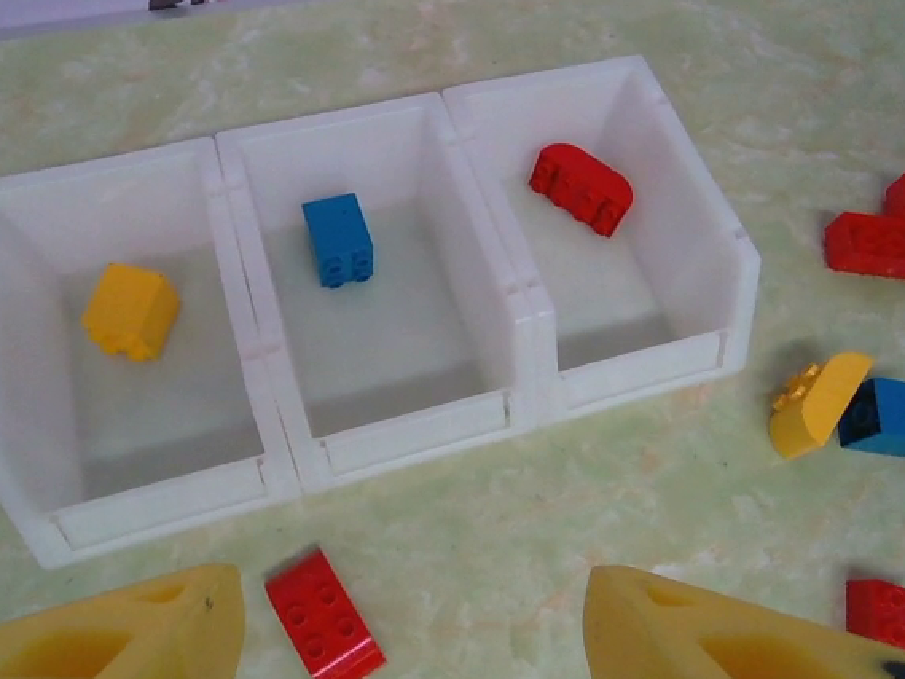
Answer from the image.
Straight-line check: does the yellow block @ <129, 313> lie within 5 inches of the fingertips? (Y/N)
N
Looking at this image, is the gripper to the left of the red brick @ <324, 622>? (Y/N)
N
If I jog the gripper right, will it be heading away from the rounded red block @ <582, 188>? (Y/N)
N
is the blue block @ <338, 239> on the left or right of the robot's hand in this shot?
Left
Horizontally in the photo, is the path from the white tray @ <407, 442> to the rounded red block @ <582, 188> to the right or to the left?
Right
